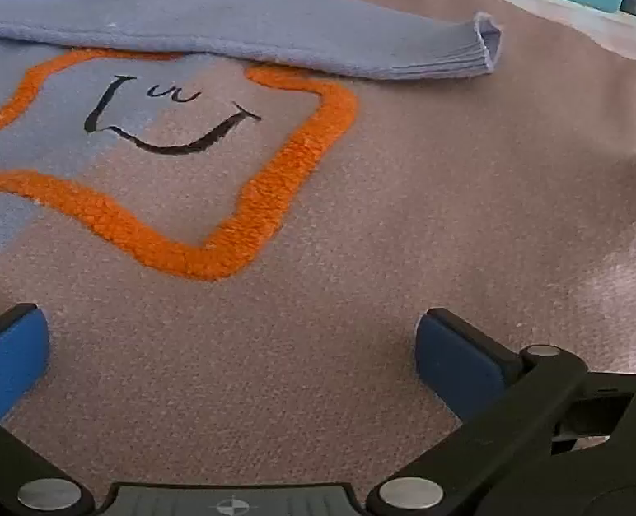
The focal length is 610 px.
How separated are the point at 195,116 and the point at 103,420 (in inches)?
5.00

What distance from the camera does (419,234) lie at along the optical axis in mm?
187

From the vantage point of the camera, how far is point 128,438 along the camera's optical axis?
0.421 ft

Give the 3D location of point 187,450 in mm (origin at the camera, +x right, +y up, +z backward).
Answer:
(-27, -43, -129)

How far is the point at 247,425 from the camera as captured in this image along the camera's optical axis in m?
0.137

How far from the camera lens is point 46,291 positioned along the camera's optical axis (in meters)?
0.151

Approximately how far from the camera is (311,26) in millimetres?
271

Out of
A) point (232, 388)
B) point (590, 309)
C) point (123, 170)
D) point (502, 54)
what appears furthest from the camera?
point (502, 54)

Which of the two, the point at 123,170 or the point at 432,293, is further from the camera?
the point at 123,170

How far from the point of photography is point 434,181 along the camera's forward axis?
0.208 m

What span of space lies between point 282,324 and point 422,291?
4.1 cm

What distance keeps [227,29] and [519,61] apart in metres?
0.144

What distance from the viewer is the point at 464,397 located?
11.3cm

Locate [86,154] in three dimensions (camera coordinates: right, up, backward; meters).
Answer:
(-0.077, 0.034, -0.194)

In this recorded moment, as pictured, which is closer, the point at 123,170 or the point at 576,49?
the point at 123,170

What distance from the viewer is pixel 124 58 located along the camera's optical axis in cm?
24.9

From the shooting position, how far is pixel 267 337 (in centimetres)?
15.5

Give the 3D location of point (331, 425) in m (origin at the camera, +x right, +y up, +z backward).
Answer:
(0.004, -0.039, -0.139)

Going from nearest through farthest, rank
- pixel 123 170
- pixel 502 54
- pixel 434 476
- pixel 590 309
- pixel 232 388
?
1. pixel 434 476
2. pixel 232 388
3. pixel 590 309
4. pixel 123 170
5. pixel 502 54

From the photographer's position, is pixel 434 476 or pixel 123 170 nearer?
pixel 434 476

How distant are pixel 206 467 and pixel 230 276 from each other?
5.8 cm

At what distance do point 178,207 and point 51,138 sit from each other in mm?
60

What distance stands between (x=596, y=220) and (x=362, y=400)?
4.00 inches
